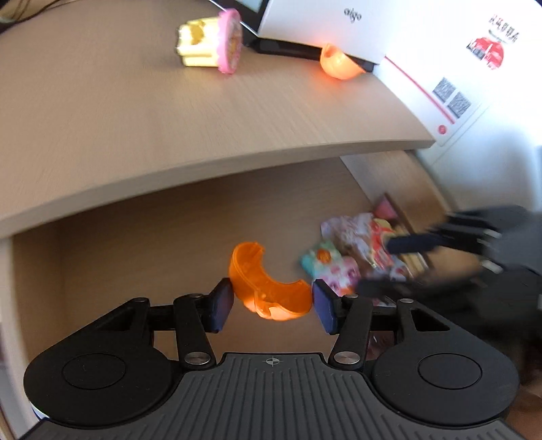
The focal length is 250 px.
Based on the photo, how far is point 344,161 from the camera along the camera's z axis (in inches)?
14.18

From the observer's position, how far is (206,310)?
94mm

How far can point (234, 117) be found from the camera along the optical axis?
0.153 metres

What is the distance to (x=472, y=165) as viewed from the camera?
0.735 feet

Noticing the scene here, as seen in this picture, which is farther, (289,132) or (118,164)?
(289,132)

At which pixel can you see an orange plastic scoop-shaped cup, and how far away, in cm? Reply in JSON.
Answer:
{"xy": [267, 288], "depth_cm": 12.9}

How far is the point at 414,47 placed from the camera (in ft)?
0.683

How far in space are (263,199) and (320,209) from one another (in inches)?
2.89

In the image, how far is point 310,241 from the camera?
283 millimetres

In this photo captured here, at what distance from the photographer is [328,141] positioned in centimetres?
17.3

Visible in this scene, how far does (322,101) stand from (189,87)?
0.380ft

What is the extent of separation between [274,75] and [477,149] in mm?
241

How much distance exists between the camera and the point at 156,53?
0.560ft

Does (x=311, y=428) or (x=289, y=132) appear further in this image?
(x=289, y=132)

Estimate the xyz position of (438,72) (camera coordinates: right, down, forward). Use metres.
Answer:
(0.202, -0.186, 0.213)

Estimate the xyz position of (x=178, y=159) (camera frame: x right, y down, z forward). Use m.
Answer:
(-0.049, -0.035, 0.123)

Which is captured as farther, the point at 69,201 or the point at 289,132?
the point at 289,132

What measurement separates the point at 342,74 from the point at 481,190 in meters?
0.217
